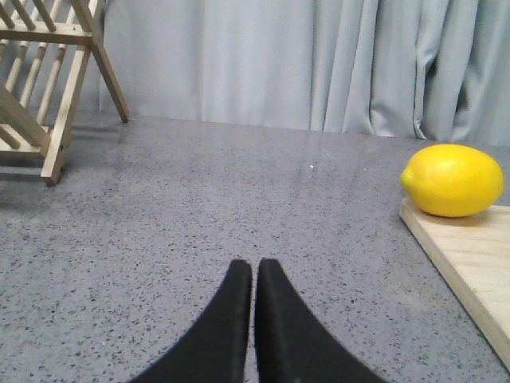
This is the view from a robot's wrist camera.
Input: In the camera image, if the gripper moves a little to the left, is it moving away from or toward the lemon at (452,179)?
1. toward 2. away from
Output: 2
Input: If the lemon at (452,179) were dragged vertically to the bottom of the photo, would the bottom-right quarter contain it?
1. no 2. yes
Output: 2
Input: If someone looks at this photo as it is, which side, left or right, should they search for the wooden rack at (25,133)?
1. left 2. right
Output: 1
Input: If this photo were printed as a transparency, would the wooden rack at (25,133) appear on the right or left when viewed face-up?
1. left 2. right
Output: 1
